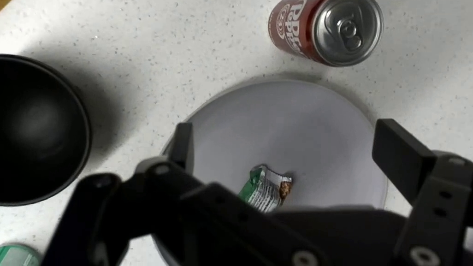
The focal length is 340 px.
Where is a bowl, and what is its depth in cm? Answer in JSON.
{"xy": [7, 126], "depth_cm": 30.4}
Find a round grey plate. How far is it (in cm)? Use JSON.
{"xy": [284, 124], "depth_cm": 35.7}
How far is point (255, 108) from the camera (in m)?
0.35
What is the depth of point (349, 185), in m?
0.39
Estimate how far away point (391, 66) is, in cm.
36.6
